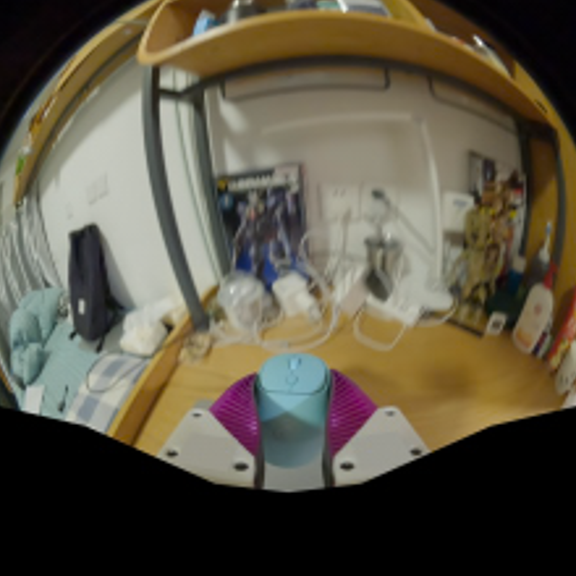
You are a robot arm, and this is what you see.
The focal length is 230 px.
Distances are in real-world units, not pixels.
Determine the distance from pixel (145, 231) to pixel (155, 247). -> A straight line from pixel (145, 231) to pixel (155, 247) would be 67 mm long.
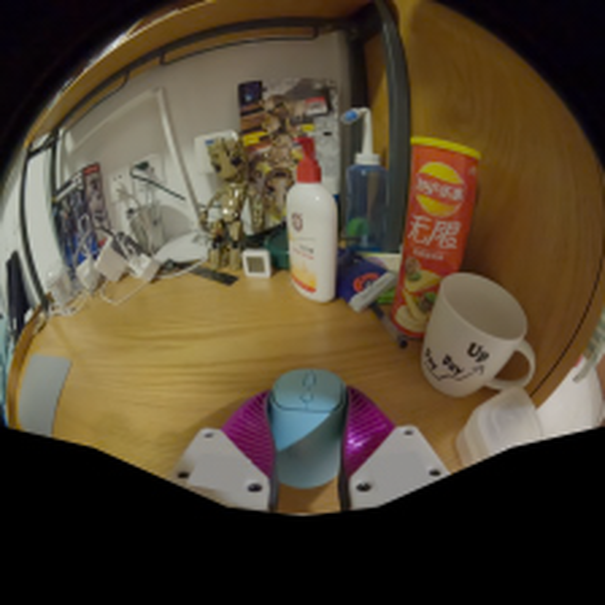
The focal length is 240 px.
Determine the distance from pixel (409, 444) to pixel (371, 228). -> A straight line from pixel (409, 444) to pixel (371, 228) would be 364 mm long.
